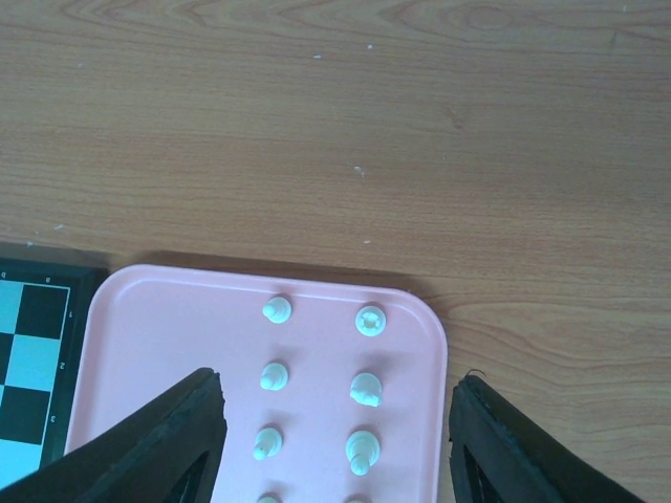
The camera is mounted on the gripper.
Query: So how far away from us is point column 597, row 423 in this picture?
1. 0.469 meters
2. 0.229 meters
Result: 2. 0.229 meters
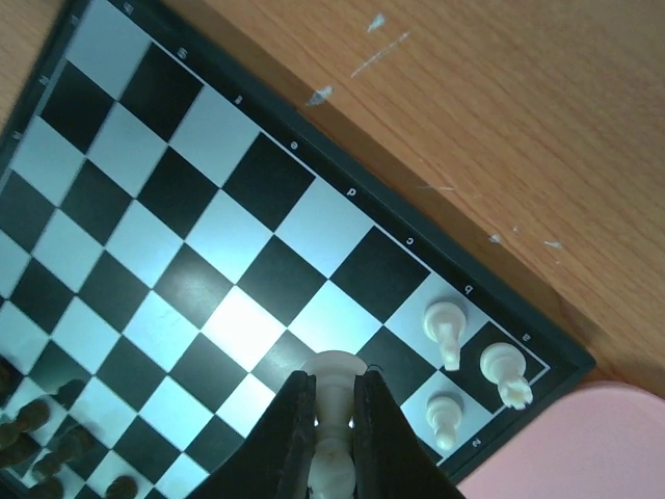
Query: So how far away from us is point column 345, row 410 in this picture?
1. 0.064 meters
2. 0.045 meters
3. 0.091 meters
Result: 3. 0.091 meters
